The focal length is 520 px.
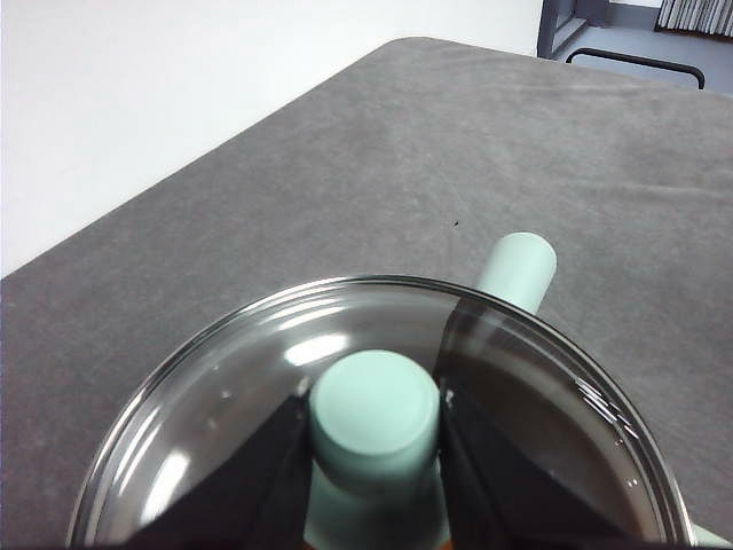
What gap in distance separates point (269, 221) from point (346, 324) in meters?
0.290

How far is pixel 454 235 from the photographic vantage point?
0.447 m

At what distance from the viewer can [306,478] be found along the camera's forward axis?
0.110m

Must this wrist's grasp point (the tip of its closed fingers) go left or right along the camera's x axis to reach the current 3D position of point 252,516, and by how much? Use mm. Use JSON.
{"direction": "left", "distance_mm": 19}

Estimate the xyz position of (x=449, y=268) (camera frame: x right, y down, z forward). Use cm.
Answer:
(6.0, -0.5, 41.7)

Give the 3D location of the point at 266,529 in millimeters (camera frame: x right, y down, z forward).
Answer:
(-18, 41, 84)

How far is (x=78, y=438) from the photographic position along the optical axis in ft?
1.052

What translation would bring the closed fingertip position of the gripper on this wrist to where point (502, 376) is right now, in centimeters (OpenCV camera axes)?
(4.5, 0.7, 6.8)

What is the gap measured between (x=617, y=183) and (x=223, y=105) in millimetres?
406

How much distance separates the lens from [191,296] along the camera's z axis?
0.405m

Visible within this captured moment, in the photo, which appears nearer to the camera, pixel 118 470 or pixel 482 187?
pixel 118 470

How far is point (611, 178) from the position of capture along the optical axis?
496mm

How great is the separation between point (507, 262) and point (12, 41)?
15.36 inches

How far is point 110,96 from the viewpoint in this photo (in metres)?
0.454

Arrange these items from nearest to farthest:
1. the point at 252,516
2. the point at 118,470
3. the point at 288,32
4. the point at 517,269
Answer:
the point at 252,516
the point at 118,470
the point at 517,269
the point at 288,32

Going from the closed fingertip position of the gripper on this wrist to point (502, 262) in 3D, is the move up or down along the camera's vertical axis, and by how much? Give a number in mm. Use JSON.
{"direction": "up", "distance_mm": 36}

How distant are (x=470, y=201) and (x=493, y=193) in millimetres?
25

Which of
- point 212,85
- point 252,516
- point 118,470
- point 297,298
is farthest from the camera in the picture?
point 212,85

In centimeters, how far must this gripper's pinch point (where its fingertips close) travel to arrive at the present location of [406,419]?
1.6

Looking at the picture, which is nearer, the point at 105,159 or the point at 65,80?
the point at 65,80

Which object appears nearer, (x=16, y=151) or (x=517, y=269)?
(x=517, y=269)

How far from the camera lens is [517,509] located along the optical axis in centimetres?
7.3

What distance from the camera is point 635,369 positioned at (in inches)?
13.40

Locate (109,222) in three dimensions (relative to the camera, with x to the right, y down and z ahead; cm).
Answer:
(-24.3, -4.8, 47.8)

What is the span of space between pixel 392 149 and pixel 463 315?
1.265 ft

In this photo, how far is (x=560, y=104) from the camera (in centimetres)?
60.6

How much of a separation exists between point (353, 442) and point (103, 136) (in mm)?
455
